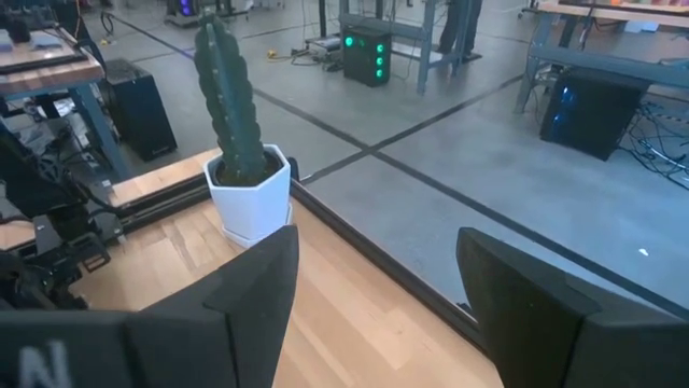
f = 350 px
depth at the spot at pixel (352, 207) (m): 2.00
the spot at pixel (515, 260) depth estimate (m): 0.08
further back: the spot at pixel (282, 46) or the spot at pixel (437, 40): spot at pixel (282, 46)
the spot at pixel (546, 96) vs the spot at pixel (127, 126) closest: spot at pixel (127, 126)
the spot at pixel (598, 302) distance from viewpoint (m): 0.06
